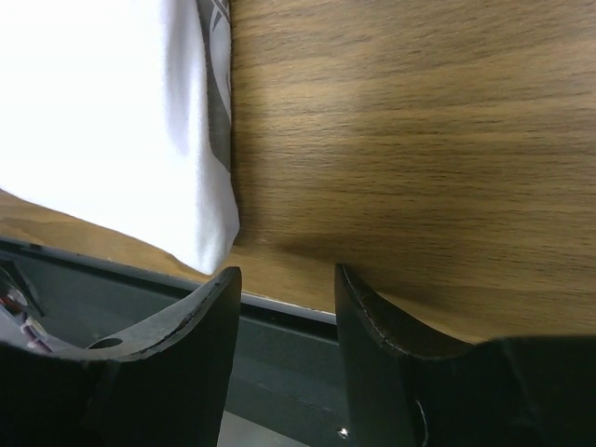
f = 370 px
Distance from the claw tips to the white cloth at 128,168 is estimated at 77 mm.
